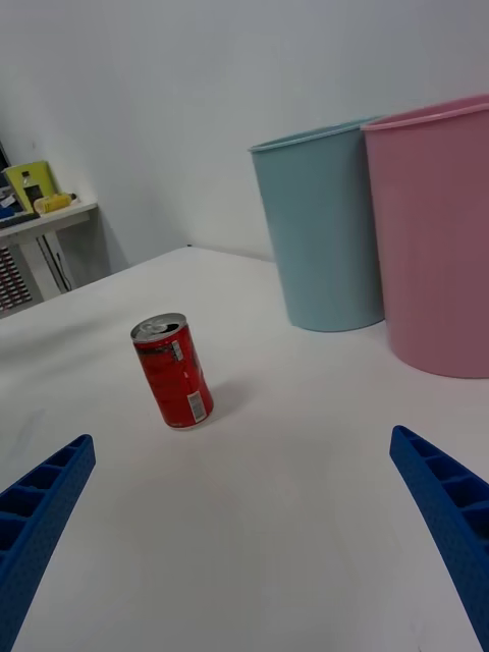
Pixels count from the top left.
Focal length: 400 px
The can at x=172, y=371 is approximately 2.0 inches in width.
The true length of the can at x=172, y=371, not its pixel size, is 4.3 inches.
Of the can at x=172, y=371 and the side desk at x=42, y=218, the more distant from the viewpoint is the side desk.
